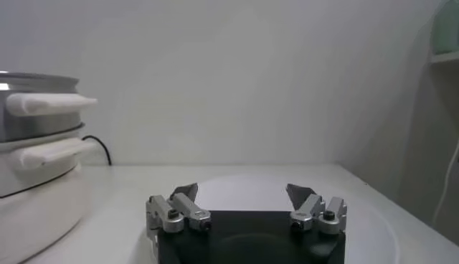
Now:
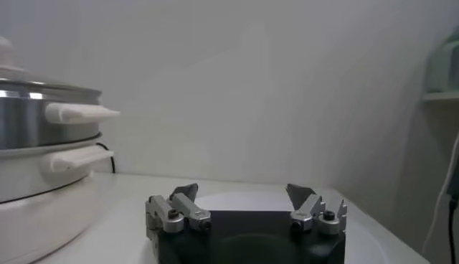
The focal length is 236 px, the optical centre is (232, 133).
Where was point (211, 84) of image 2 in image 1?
[202, 64]
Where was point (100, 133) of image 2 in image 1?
[82, 124]
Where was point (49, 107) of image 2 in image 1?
[10, 99]
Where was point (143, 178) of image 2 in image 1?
[139, 168]
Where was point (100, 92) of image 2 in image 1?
[76, 80]
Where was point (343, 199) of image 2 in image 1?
[348, 174]
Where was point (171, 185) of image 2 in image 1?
[169, 173]
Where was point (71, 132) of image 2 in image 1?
[43, 125]
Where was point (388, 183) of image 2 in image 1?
[394, 154]
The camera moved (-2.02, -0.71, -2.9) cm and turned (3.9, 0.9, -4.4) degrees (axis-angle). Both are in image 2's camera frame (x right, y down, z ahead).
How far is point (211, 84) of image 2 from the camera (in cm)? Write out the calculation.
Match in image 1: (202, 64)
Lens distortion: small
Corrected for the turn = (202, 64) rotated by (-3.9, -0.9, 4.4) degrees = (203, 79)
Parallax in x = 203 − 211 = -8 px, too small to triangulate
Estimated depth ≈ 64.6 cm
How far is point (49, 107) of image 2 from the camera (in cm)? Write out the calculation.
Match in image 1: (10, 99)
Lens distortion: small
Corrected for the turn = (10, 99) rotated by (-3.9, -0.9, 4.4) degrees = (8, 98)
Parallax in x = 8 − 49 = -41 px
Pixels from centre = 8 − 232 = -224 px
Depth = (focal length × move right − pixels from centre × move ahead) ÷ parallax = (236 × (-2.02) − (-224) × (-2.9)) ÷ (-41) = (-476.72 − 649.6) ÷ (-41) = -1126.32 ÷ (-41) = 27.5 cm
